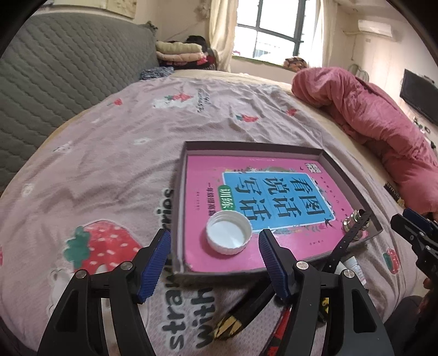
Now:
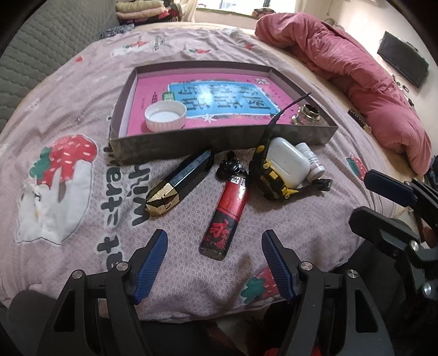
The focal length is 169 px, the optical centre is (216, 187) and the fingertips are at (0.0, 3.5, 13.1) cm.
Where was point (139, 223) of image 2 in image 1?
[202, 346]
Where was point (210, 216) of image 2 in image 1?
[266, 339]
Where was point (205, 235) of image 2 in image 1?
[261, 355]
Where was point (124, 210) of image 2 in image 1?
[189, 338]
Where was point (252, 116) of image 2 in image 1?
[310, 227]
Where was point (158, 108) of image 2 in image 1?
[219, 218]
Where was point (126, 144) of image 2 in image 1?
[192, 278]
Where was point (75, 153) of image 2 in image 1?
[122, 255]
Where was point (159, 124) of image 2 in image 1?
[224, 249]
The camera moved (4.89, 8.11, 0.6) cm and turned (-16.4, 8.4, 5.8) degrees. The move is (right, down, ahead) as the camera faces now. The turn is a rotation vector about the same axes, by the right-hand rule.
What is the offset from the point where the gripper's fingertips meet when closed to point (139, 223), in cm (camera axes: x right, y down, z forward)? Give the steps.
In image 1: (202, 346)
Lens distortion: too large to triangulate
Depth ≈ 13.1 cm
Right of the camera ≈ -6.5 cm
Down from the camera ≈ 3.0 cm
Offset = (right, down, depth) - fingertips = (-6.5, 3.0, 13.1) - (0.0, 3.5, 13.1) = (-6.5, -0.5, 0.0) cm
Between the fingers? no
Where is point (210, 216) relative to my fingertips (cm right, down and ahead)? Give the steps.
In image 1: (266, 339)
Lens distortion: too large to triangulate
Depth ≈ 14.6 cm
Right of the camera = (x - centre x) · depth / focal length = (210 - 216) · 14.6 / 169 = -0.5 cm
Down from the camera = (y - centre y) · depth / focal length = (216 - 187) · 14.6 / 169 = 2.5 cm
Offset = (right, down, depth) - fingertips = (-0.5, 2.5, 14.6) - (0.0, 3.5, 13.1) = (-0.5, -1.0, 1.5) cm
Between the fingers? no
